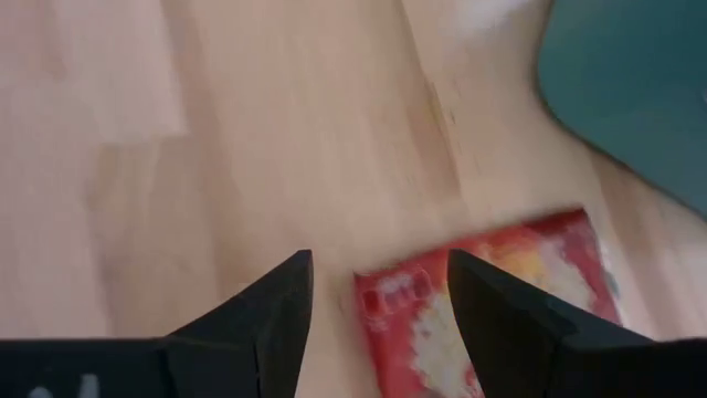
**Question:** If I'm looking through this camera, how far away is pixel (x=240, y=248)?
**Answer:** About 166 mm.

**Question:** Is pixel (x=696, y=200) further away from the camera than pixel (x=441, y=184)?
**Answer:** Yes.

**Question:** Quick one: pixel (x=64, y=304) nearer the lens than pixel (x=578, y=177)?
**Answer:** Yes.

